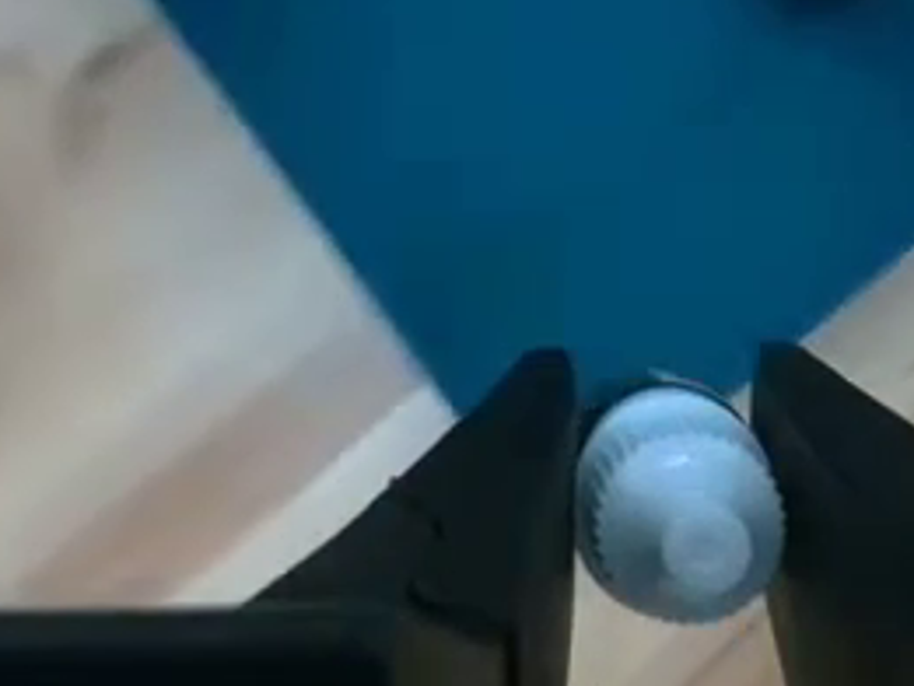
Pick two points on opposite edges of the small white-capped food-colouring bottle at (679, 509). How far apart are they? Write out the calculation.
True size ≈ 1.9 cm
Opposite edges: (679, 383), (679, 621)
Apparent size = 621 − 383 = 238 px
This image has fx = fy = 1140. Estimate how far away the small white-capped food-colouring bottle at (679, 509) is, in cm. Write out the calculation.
Distance = focal length × true size ÷ apparent size = 1140 × 1.9 ÷ 238 = 9.1 cm
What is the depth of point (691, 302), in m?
0.301
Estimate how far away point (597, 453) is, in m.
0.093
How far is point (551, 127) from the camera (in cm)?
31.3
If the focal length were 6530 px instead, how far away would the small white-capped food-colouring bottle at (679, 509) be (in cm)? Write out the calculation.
Distance = focal length × true size ÷ apparent size = 6530 × 1.9 ÷ 238 = 52.1 cm
